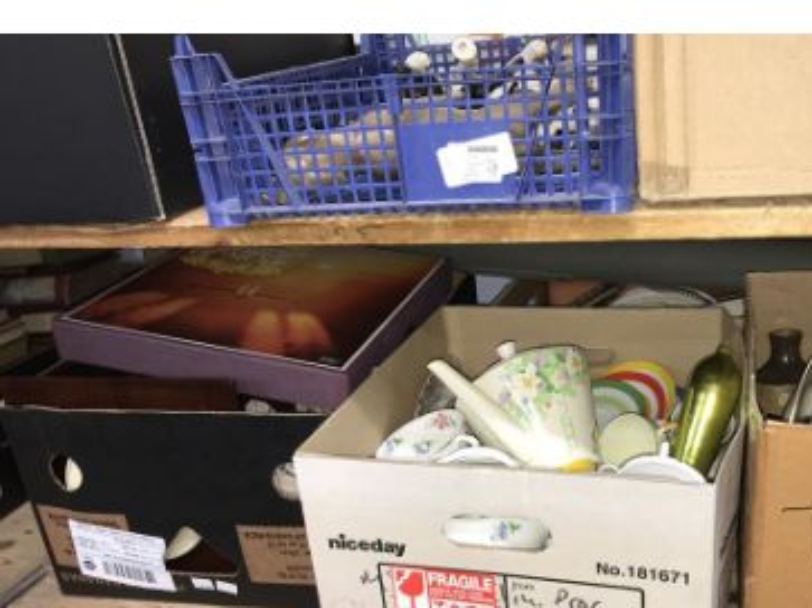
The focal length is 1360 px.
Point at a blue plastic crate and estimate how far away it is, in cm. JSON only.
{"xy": [410, 130], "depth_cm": 104.4}
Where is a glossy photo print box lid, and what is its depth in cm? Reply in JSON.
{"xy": [260, 316], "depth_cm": 133.6}
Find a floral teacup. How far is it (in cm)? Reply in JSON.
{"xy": [428, 439], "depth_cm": 119.6}
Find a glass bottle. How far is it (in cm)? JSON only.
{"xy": [779, 372], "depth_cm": 126.3}
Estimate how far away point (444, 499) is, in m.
1.102
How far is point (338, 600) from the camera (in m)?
1.183
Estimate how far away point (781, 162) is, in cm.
99.3
